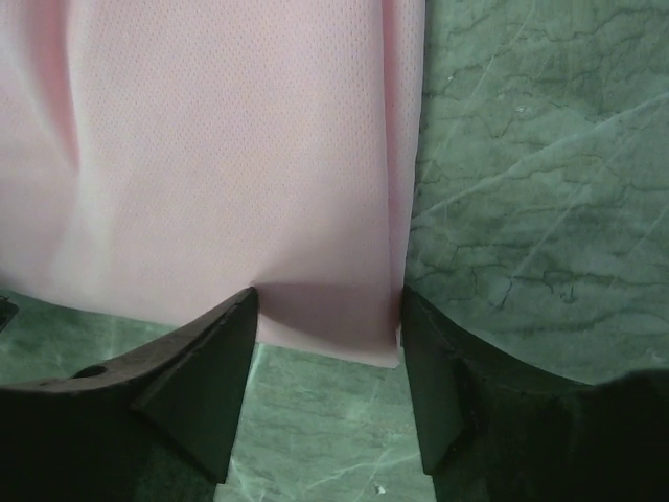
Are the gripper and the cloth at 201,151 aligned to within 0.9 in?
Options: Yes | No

No

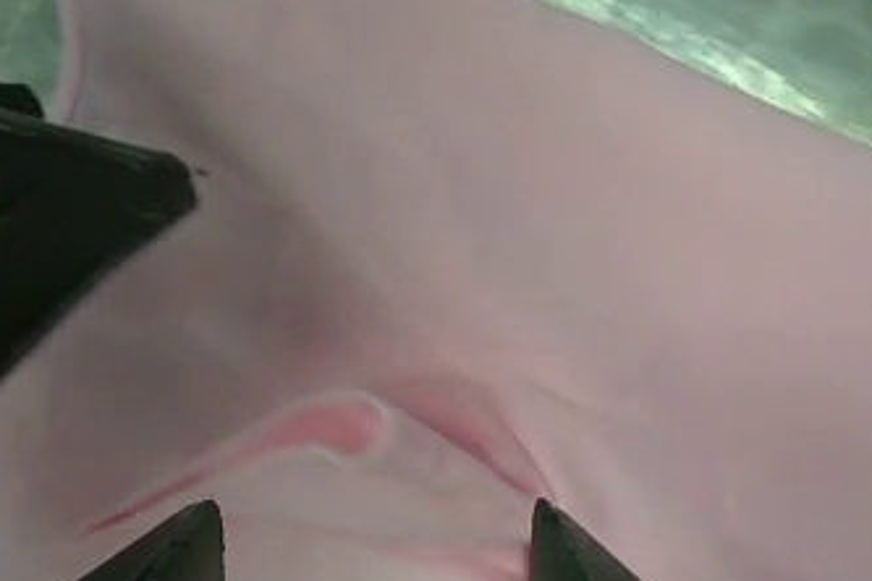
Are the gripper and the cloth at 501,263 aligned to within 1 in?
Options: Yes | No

No

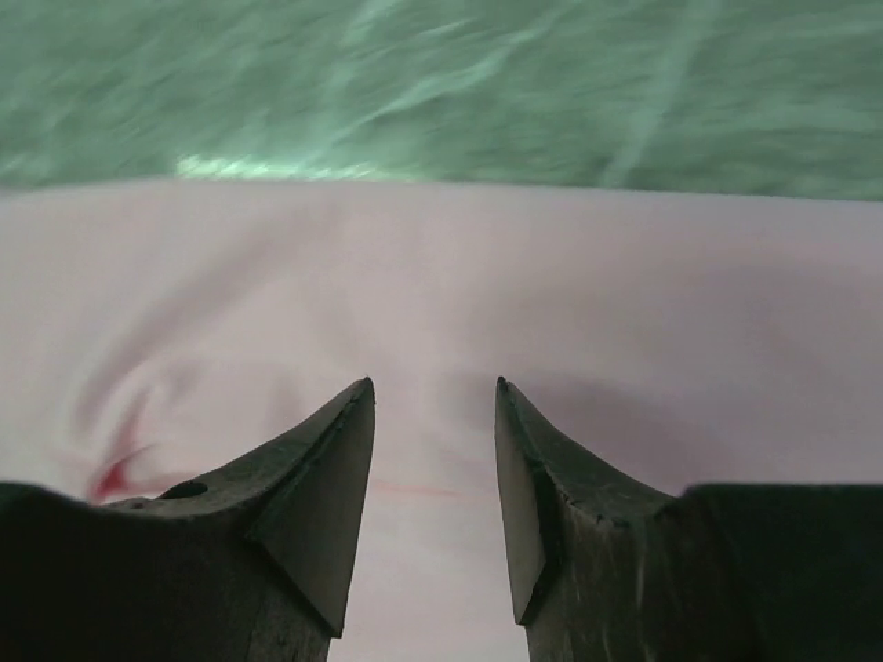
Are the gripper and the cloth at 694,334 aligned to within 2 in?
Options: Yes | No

No

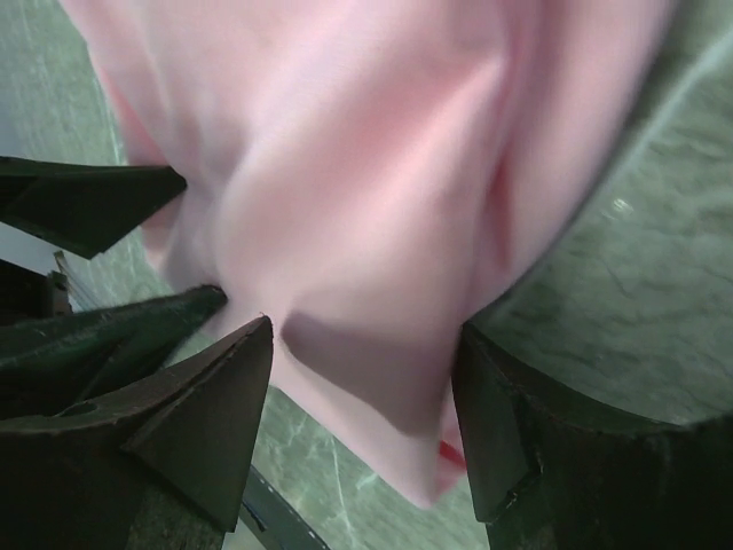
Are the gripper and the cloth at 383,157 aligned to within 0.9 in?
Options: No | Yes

No

